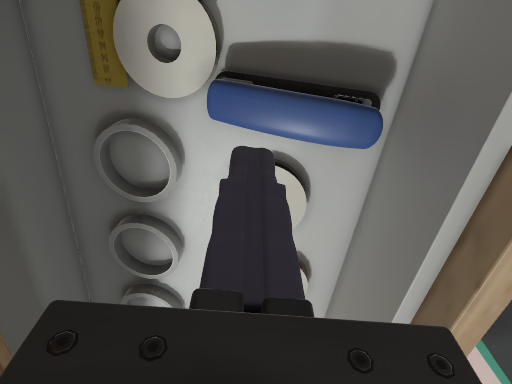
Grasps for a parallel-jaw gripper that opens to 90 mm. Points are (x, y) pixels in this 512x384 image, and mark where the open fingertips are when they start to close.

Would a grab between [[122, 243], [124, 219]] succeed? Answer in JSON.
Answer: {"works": false, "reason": "too_narrow"}

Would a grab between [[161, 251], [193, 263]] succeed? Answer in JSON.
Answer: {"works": true}

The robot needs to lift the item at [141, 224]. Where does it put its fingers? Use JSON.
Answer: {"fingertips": [[165, 254], [186, 267]]}

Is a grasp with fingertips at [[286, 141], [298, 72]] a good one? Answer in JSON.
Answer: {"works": true}

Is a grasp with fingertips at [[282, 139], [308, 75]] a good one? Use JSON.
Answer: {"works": true}

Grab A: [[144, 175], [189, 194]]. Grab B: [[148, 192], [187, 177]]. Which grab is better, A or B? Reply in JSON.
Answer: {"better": "A", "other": "finger_hits_object"}

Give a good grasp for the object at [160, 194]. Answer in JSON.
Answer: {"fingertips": [[157, 176], [178, 196]]}

